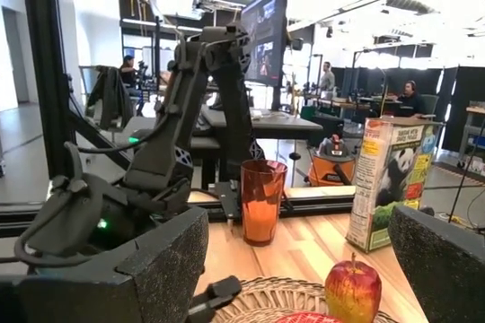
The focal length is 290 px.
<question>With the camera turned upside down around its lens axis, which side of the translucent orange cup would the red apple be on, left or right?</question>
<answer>left</answer>
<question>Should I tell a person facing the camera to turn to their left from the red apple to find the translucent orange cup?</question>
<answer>no</answer>
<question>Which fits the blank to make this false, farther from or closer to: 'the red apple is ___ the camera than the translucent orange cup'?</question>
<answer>farther from</answer>
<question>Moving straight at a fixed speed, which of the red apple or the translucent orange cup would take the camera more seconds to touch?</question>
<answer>the translucent orange cup</answer>
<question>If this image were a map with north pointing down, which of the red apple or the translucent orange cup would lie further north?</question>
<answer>the red apple</answer>
